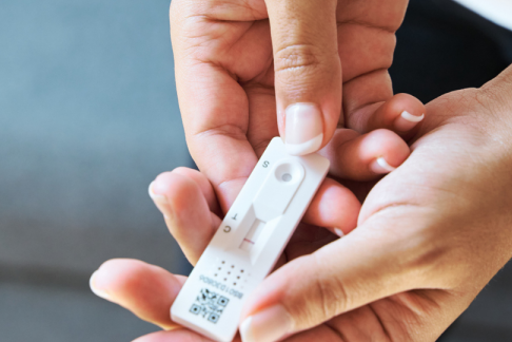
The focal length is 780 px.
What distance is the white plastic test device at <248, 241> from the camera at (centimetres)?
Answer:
Looks like 24.2 cm.
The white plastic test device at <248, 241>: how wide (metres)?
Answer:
Something like 0.020 m.
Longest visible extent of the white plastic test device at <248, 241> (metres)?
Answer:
It's 0.063 m long.
